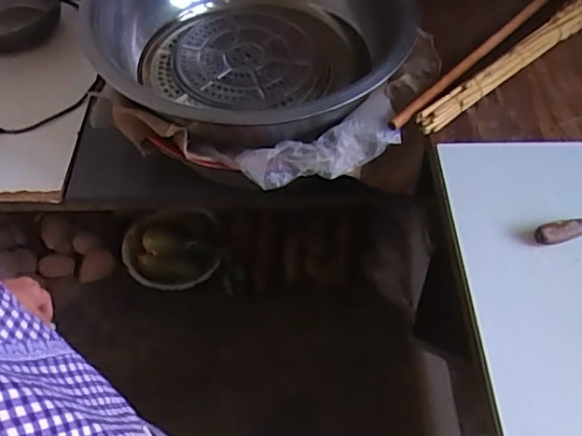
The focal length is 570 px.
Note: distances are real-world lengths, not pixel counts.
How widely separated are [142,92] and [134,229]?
0.812 m

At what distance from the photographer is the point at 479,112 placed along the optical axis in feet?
2.923

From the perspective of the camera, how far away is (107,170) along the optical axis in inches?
41.15

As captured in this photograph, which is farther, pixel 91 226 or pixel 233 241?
pixel 91 226

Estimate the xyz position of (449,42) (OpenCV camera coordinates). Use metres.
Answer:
(0.287, -0.319, 1.033)

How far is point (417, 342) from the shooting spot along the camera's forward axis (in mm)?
1121

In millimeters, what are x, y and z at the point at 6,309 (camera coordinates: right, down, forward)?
(-120, 39, 240)

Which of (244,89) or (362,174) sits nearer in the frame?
(362,174)

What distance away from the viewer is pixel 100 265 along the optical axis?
154.8cm

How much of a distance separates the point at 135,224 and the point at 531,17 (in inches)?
43.44

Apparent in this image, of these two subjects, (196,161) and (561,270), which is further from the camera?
(196,161)

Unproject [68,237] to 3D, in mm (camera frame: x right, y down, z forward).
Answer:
(-633, 54, 1623)

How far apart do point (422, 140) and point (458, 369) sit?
0.486 m

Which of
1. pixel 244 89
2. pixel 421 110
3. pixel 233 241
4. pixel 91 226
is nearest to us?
pixel 421 110

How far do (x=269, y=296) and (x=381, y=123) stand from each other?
0.783 m

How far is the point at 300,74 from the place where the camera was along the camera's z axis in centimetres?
103.4

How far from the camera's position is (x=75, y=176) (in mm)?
1047

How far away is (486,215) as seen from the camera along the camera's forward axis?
0.735m

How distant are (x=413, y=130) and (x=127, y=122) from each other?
459 millimetres

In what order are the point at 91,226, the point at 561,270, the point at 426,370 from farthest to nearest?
the point at 91,226, the point at 426,370, the point at 561,270

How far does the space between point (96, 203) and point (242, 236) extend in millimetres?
435

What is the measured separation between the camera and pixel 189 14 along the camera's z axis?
43.97 inches

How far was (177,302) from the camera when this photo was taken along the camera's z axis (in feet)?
5.008
